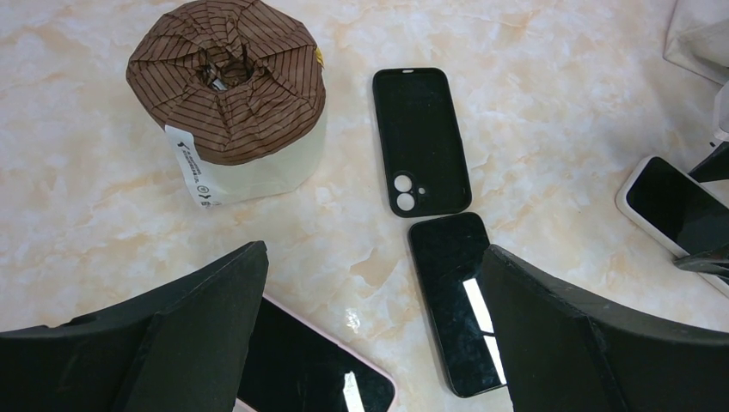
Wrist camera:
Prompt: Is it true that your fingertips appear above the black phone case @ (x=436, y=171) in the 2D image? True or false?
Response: false

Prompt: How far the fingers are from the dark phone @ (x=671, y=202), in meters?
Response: 0.370 meters

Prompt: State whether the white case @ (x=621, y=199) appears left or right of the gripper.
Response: right

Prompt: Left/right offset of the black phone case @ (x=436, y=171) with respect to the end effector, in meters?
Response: right 0.062 meters

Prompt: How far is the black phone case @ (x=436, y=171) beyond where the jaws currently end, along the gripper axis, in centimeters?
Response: 17.0 centimeters

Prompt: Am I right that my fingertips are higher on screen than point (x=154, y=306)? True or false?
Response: true

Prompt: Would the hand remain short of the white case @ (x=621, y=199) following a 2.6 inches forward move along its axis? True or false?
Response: true

